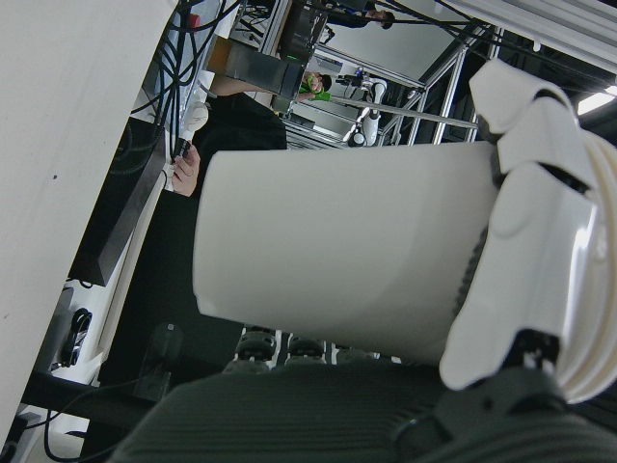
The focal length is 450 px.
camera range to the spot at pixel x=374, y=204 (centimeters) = 11.3
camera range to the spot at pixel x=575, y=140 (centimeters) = 8.5
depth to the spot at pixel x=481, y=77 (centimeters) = 11.1
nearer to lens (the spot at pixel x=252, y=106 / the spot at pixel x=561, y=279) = spot at pixel x=561, y=279
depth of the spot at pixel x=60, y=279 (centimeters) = 42.3
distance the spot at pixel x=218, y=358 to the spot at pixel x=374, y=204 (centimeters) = 55.1
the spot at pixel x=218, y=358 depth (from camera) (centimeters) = 61.5
